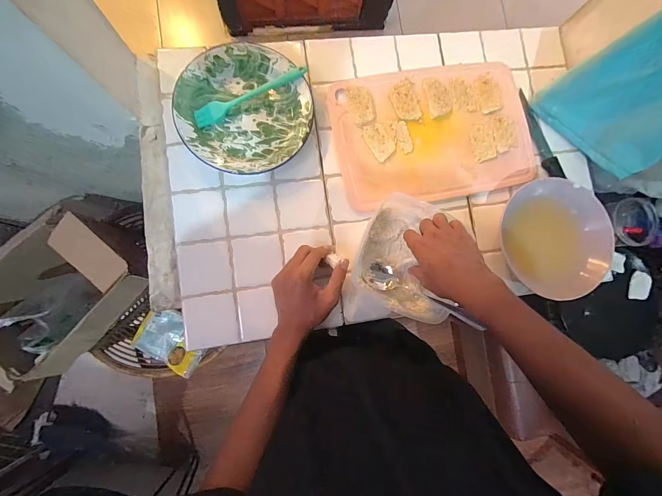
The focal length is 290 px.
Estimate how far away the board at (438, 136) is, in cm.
51.5
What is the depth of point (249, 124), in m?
0.46
